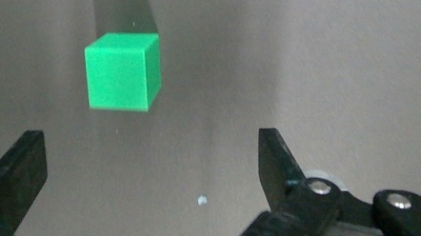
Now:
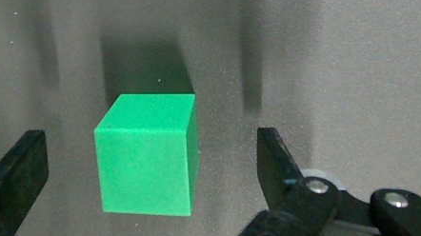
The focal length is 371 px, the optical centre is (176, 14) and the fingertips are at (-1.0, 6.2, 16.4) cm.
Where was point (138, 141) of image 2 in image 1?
[114, 58]
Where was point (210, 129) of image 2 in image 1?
[170, 62]
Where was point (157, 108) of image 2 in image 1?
[129, 40]
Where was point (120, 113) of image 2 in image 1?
[103, 41]
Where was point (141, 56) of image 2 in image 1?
[121, 5]
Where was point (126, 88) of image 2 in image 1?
[110, 28]
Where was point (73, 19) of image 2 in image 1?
out of view
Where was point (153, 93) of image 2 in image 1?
[129, 32]
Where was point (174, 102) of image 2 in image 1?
[143, 37]
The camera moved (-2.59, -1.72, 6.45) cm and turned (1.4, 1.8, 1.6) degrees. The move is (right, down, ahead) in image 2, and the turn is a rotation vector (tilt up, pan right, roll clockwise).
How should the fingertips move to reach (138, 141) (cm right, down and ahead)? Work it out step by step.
In image 1: (114, 58)
Lens distortion: small
Corrected for the turn = (114, 58) rotated by (-1.4, -1.8, -1.6) degrees = (103, 69)
Parallax in y = 69 − 141 = -72 px
Pixels from centre = 69 − 14 = 55 px
Depth = (focal length × move down − pixels from centre × move ahead) / parallax = (371 × (-1.72) − 55 × 6.45) / (-72) = (-638.12 − 354.75) / (-72) = -992.87 / (-72) = 13.8 cm
Right of the camera = (x − centre x) × depth / focal length = (138 − 176) × 13.8 / 371 = -1.4 cm
Down from the camera = (y − centre y) × depth / focal length = (141 − 14) × 13.8 / 371 = 4.7 cm
From the fingertips = (right, down, depth) − fingertips = (-1.4, 4.7, 13.8) − (-1.0, 6.2, 16.4) = (-0.4, -1.5, -2.6) cm
Between the fingers? maybe
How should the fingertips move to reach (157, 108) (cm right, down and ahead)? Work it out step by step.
In image 1: (129, 40)
Lens distortion: small
Corrected for the turn = (129, 40) rotated by (-1.4, -1.8, -1.6) degrees = (118, 51)
Parallax in y = 51 − 108 = -57 px
Pixels from centre = 51 − 14 = 37 px
Depth = (focal length × move down − pixels from centre × move ahead) / parallax = (371 × (-1.72) − 37 × 6.45) / (-57) = (-638.12 − 238.65) / (-57) = -876.77 / (-57) = 15.4 cm
Right of the camera = (x − centre x) × depth / focal length = (157 − 176) × 15.4 / 371 = -0.8 cm
Down from the camera = (y − centre y) × depth / focal length = (108 − 14) × 15.4 / 371 = 3.9 cm
From the fingertips = (right, down, depth) − fingertips = (-0.8, 3.9, 15.4) − (-1.0, 6.2, 16.4) = (0.2, -2.3, -1.0) cm
Between the fingers? no
